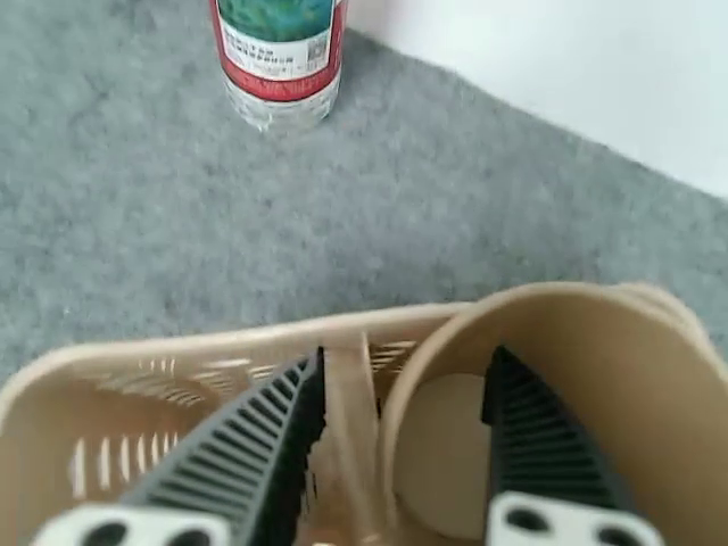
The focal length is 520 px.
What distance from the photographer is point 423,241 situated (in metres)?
0.266

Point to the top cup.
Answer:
[592,342]

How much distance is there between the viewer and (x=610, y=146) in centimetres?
29.0

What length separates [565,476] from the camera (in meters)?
0.082

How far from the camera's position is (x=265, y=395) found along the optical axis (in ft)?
0.351

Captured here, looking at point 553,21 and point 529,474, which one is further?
point 553,21

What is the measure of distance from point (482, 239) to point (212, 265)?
0.138m

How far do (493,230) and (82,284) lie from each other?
0.205 meters

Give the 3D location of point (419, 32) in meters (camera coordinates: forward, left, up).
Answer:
(0.281, -0.036, 0.128)

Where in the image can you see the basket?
[138, 375]

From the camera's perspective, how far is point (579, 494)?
0.079 meters

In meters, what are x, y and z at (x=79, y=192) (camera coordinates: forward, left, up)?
(0.257, 0.135, 0.037)

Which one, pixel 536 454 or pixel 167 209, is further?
pixel 167 209

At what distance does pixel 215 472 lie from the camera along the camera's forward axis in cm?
8.6

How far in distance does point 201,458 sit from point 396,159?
0.701 ft

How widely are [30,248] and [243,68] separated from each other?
13.3cm

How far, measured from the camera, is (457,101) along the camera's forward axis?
288 millimetres

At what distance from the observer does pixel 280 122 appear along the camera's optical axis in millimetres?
265

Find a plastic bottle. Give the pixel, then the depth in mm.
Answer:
(280, 51), 216 mm
